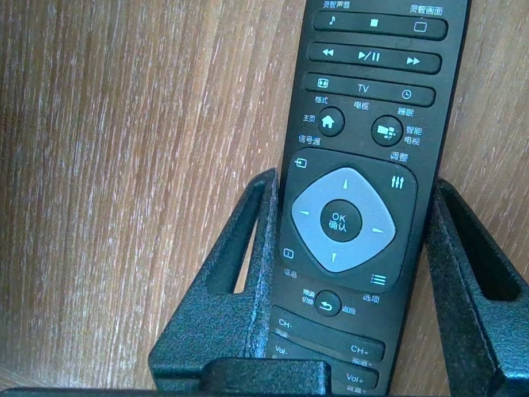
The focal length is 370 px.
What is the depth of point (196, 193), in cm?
14.6
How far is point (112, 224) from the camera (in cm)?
15.5
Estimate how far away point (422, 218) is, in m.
0.109
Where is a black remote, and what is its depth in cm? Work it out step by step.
Location: (374, 87)
Edge pixels: (281, 168), (430, 193)
Size in pixels = √((430 − 281)² + (193 − 168)²) = 151 px
True size ≈ 4.7 cm
Distance = focal length × true size / size in pixels = 370 × 4.7 / 151 = 11.5 cm
